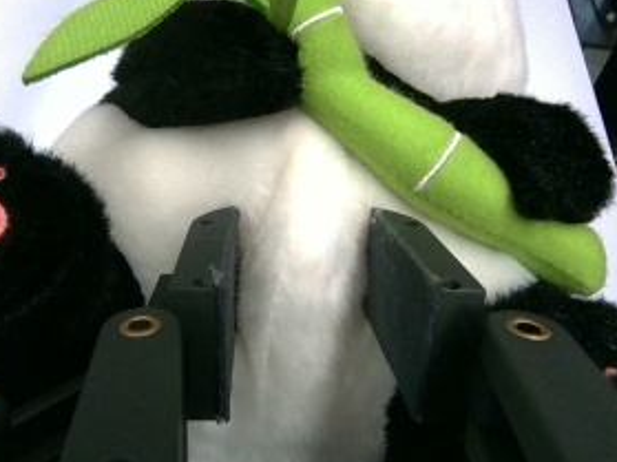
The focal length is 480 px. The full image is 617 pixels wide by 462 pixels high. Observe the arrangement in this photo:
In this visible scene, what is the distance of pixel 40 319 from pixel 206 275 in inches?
1.03

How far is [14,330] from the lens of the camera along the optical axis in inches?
2.66

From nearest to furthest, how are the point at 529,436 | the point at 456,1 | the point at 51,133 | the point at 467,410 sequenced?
the point at 529,436, the point at 467,410, the point at 456,1, the point at 51,133

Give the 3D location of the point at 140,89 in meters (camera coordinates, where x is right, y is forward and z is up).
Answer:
(-0.039, 0.106, 0.032)

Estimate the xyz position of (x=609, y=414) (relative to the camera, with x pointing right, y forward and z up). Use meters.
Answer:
(0.033, 0.057, -0.020)

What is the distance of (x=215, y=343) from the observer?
0.074m

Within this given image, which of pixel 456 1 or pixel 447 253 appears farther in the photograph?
pixel 456 1

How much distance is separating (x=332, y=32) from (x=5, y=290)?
0.081 m

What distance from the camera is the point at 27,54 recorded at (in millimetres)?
234

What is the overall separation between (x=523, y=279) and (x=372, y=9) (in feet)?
0.274

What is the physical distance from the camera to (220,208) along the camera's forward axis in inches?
4.04

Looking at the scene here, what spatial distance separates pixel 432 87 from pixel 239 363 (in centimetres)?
10.0

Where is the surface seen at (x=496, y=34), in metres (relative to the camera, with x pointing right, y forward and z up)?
(0.056, 0.149, 0.060)

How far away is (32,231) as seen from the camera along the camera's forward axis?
0.237ft

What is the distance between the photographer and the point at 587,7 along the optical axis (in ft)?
4.032

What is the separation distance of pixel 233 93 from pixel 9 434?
0.073 m

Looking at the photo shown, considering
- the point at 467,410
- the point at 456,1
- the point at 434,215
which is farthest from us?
the point at 456,1

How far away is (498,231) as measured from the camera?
99 mm

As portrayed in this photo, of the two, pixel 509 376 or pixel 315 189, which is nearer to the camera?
pixel 509 376

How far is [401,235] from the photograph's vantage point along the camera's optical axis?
3.54 inches

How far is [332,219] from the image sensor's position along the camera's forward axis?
3.95 inches

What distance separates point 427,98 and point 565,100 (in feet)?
0.471

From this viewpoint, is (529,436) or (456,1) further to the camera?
(456,1)
